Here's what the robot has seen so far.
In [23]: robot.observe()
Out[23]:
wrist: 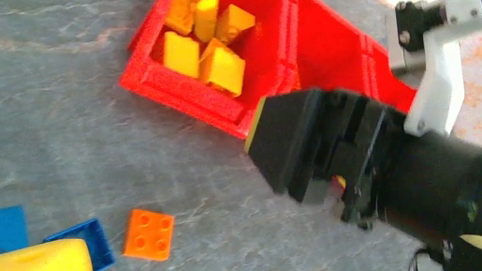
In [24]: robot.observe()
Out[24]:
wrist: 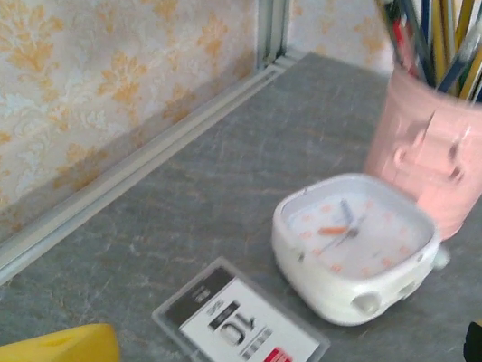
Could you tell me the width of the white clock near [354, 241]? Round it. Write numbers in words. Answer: ten centimetres
